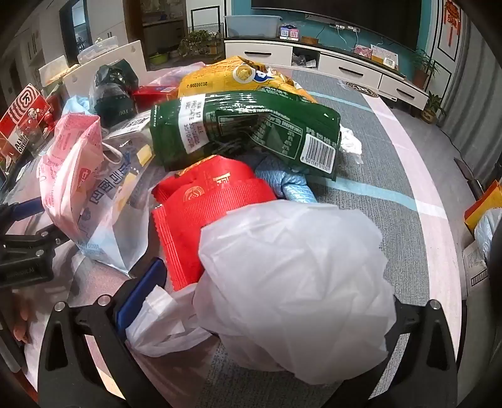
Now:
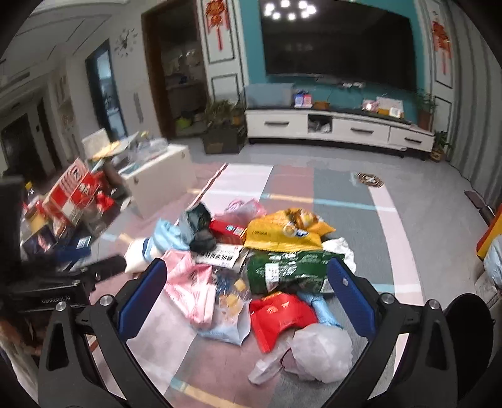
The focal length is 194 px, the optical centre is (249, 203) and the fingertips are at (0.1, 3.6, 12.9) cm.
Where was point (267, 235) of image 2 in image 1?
[208, 85]
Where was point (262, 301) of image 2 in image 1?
[178, 177]
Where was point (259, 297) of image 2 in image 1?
[175, 172]
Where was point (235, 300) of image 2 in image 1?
[130, 181]
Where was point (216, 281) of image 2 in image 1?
[119, 158]
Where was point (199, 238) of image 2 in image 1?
[105, 94]
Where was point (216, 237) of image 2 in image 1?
[137, 103]
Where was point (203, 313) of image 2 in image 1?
[61, 197]
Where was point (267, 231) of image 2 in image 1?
[207, 80]
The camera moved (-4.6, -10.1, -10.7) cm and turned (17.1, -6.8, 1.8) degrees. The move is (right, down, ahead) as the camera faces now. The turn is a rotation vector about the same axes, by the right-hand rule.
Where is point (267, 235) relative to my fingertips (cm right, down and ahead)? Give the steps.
In image 1: (208, 85)
Lens distortion: too large to triangulate
Depth: about 27.4 cm
Right of the camera = (x - centre x) * depth / focal length = (267 - 249) * 27.4 / 194 = 2.5 cm
Down from the camera = (y - centre y) * depth / focal length = (235 - 203) * 27.4 / 194 = 4.5 cm
From the fingertips = (right, down, depth) - fingertips = (2.5, 4.5, 27.4) - (0.1, 3.6, 12.9) = (2.4, 0.9, 14.5) cm
If I closed now, would that point be between the fingertips? no
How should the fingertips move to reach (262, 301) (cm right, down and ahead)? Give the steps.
In image 1: (178, 177)
Lens distortion: too large to triangulate
Depth: about 21.8 cm
Right of the camera: about 1.7 cm
Down from the camera: about 12.0 cm
From the fingertips = (right, down, depth) - fingertips = (1.7, 12.0, 21.8) - (0.1, 3.6, 12.9) = (1.6, 8.4, 8.9) cm
If I closed now, would that point be between the fingertips? no
